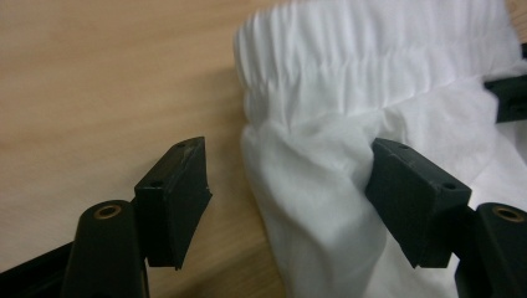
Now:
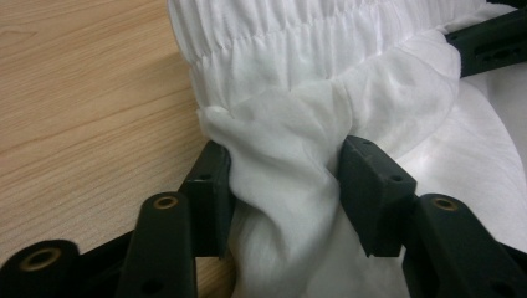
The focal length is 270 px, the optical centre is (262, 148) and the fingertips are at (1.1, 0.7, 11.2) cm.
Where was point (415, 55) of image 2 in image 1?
[458, 96]
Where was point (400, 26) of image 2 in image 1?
[445, 70]
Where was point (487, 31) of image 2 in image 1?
[522, 85]
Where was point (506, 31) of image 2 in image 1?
out of view
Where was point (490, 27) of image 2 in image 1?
[524, 82]
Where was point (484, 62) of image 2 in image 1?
[517, 113]
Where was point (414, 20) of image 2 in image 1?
[457, 67]
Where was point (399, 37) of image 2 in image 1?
[444, 80]
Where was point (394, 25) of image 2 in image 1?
[441, 68]
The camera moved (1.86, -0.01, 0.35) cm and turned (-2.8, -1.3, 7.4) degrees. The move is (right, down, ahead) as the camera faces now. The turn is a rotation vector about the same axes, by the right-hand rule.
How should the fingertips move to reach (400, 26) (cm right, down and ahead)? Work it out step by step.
In image 1: (445, 70)
Lens distortion: small
With the camera's turn undone = (445, 70) rotated by (2.8, 1.3, -7.4) degrees = (445, 30)
Disparity in x = 445 − 400 = 45 px
Pixels from centre = 445 − 262 = 183 px
Depth = (focal length × move right − pixels from centre × move ahead) ÷ disparity = (270 × 1.86 − 183 × 0.35) ÷ 45 = (502.2 − 64.05) ÷ 45 = 438.15 ÷ 45 = 9.7 cm
Right of the camera = (x − centre x) × depth ÷ focal length = (400 − 262) × 9.7 ÷ 270 = 5.0 cm
Down from the camera = (y − centre y) × depth ÷ focal length = (26 − 148) × 9.7 ÷ 270 = -4.4 cm
Offset = (right, down, depth) − fingertips = (5.0, -4.4, 9.7) − (1.1, 0.7, 11.2) = (3.9, -5.1, -1.5) cm
Between the fingers? no
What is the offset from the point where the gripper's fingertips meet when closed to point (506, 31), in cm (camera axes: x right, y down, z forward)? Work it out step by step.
In image 1: out of view, so can't triangulate
Estimated depth ≈ 12.0 cm
Right of the camera = (x − centre x) × depth ÷ focal length = (506 − 262) × 12.0 ÷ 270 = 10.8 cm
Down from the camera = (y − centre y) × depth ÷ focal length = (31 − 148) × 12.0 ÷ 270 = -5.2 cm
Offset = (right, down, depth) − fingertips = (10.8, -5.2, 12.0) − (1.1, 0.7, 11.2) = (9.7, -5.9, 0.8) cm
Between the fingers? no
